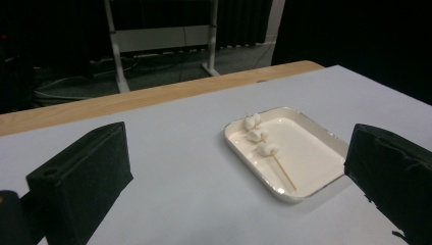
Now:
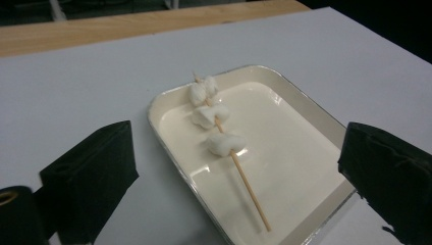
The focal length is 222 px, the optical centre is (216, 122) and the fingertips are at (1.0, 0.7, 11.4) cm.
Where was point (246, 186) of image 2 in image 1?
[282, 169]
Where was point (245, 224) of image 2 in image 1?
[282, 188]
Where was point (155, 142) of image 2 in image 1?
[227, 149]
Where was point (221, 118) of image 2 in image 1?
[264, 135]
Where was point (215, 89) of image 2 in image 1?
[260, 120]
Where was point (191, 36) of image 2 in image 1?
[239, 91]
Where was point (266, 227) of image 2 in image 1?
[294, 189]
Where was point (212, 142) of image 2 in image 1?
[260, 147]
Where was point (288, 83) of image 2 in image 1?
[304, 117]
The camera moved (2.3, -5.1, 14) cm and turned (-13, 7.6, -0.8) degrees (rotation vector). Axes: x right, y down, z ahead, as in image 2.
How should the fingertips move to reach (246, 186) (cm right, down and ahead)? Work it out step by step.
Match in image 1: (282, 169)
Lens distortion: small
Without the rotation = (282, 169) rotated by (13, -7.6, 0.8) degrees = (250, 118)
Shift in y = 118 - 186 = -68 px
Pixels from centre = 118 - 122 = -4 px
Depth = (focal length * move down - pixels from centre * move ahead) / shift = (222 * (-5.1) - (-4) * 14) / (-68) = (-1132.2 - (-56)) / (-68) = -1076.2 / (-68) = 15.8 cm
Right of the camera = (x - centre x) * depth / focal length = (246 - 216) * 15.8 / 222 = 2.1 cm
Down from the camera = (y - centre y) * depth / focal length = (186 - 122) * 15.8 / 222 = 4.6 cm
From the fingertips = (right, down, depth) - fingertips = (2.1, 4.6, 15.8) - (1.0, 0.7, 11.4) = (1.1, 3.9, 4.4) cm
Between the fingers? no
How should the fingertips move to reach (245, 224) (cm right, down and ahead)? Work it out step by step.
Match in image 1: (282, 188)
Lens distortion: small
Without the rotation = (282, 188) rotated by (13, -7.6, 0.8) degrees = (248, 135)
Shift in y = 135 - 224 = -89 px
Pixels from centre = 135 - 122 = 13 px
Depth = (focal length * move down - pixels from centre * move ahead) / shift = (222 * (-5.1) - 13 * 14) / (-89) = (-1132.2 - 182) / (-89) = -1314.2 / (-89) = 14.8 cm
Right of the camera = (x - centre x) * depth / focal length = (245 - 216) * 14.8 / 222 = 1.9 cm
Down from the camera = (y - centre y) * depth / focal length = (224 - 122) * 14.8 / 222 = 6.8 cm
From the fingertips = (right, down, depth) - fingertips = (1.9, 6.8, 14.8) - (1.0, 0.7, 11.4) = (0.9, 6.1, 3.4) cm
Between the fingers? no
